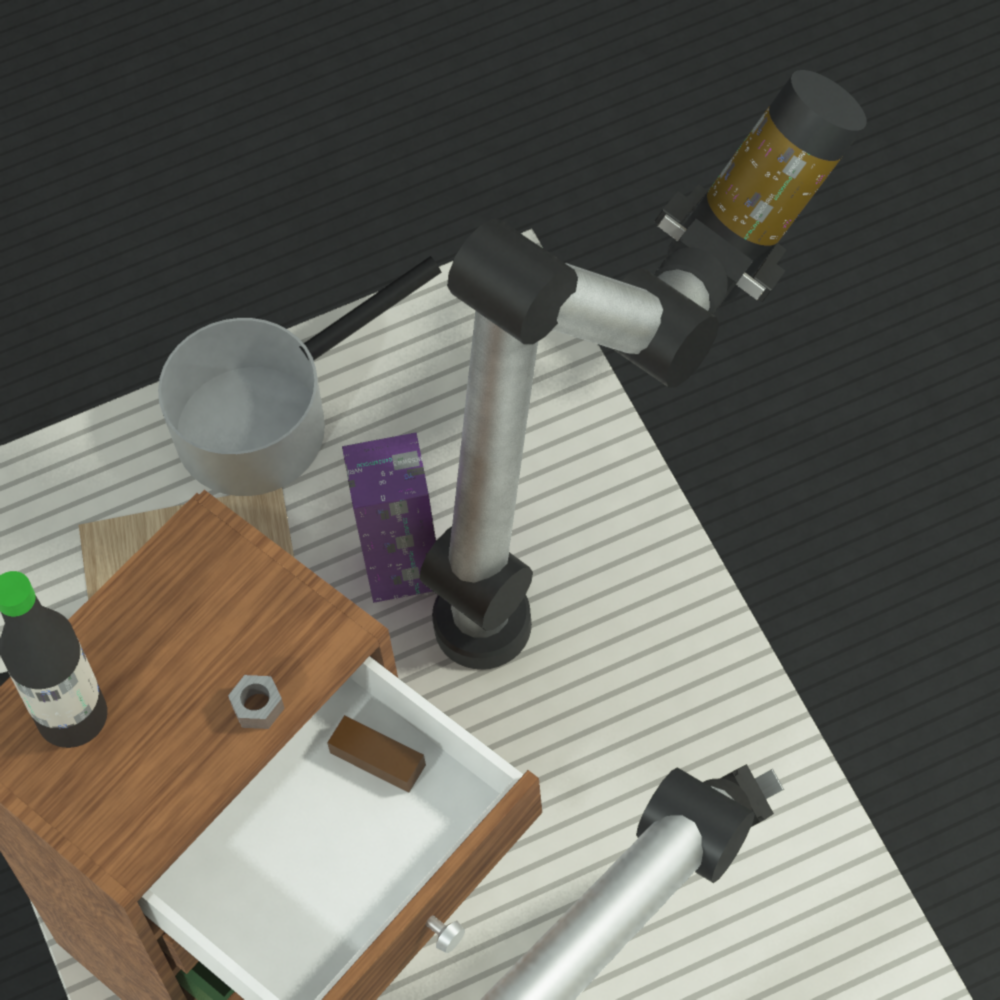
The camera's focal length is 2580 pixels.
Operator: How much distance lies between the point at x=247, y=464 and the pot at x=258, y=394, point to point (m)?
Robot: 0.14 metres.
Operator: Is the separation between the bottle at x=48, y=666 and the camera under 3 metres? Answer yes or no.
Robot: Yes.
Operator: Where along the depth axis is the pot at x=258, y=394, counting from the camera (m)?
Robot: 2.84 metres.
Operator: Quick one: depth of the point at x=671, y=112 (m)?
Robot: 4.06 metres.
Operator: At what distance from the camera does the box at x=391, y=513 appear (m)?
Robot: 2.56 metres.
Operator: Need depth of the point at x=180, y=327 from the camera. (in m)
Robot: 3.92 metres.
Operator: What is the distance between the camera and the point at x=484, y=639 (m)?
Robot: 2.65 metres.
